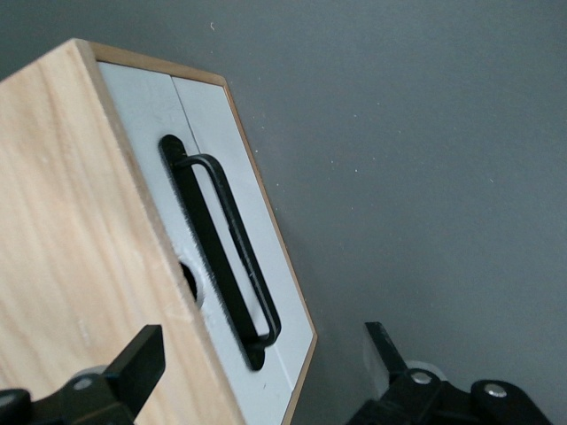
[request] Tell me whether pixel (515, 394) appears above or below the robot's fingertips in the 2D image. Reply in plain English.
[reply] In the 2D image, pixel (515, 394) is below the robot's fingertips.
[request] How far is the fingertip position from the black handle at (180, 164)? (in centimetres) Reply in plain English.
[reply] Around 15.5cm, I'd say.
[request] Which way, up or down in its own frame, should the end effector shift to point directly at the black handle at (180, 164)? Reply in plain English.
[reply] Shift up.
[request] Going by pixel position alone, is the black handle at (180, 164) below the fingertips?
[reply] No.
